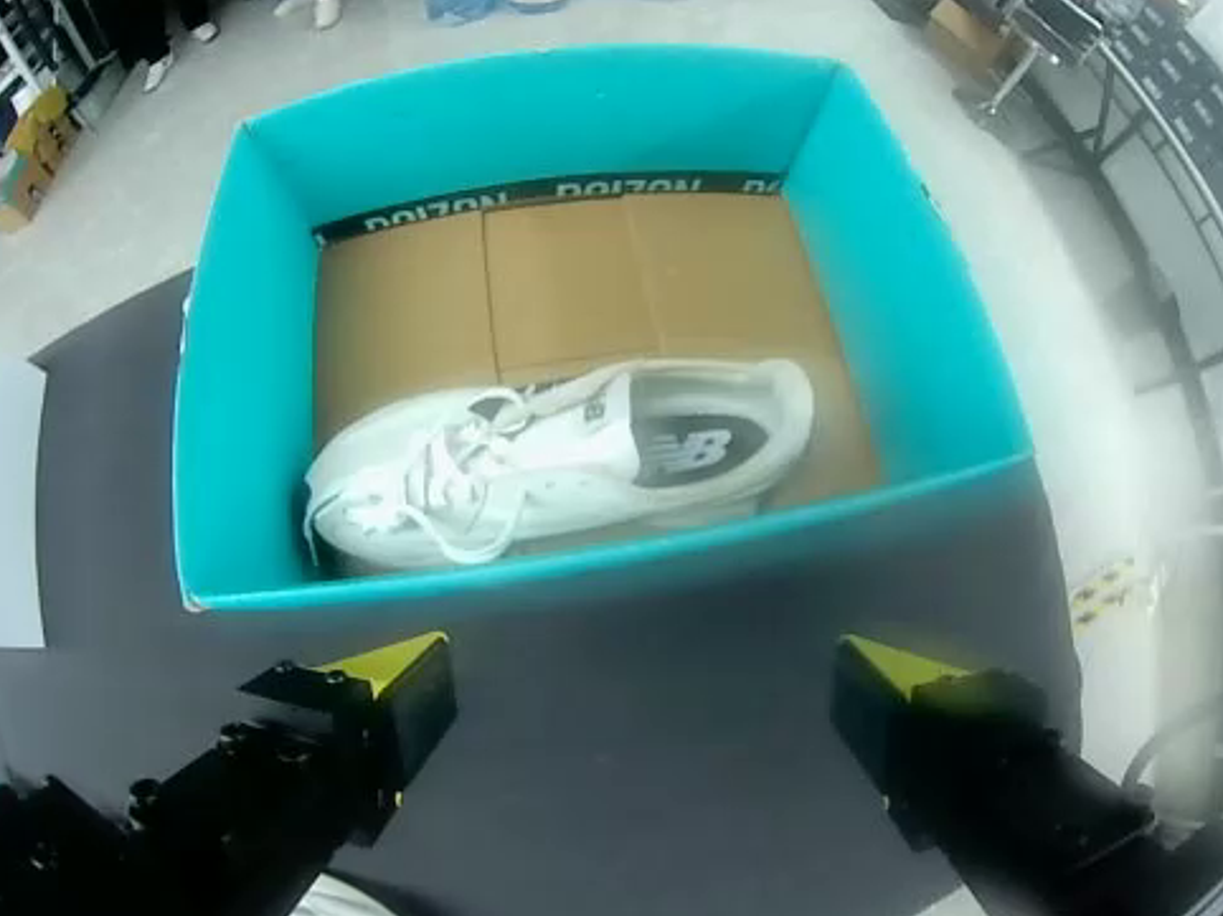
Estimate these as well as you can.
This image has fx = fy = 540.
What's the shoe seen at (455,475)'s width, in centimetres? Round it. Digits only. 7
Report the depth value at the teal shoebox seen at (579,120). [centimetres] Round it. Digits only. 31
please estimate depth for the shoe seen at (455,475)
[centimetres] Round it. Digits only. 25
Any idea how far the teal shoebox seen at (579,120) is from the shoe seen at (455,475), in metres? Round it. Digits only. 0.24
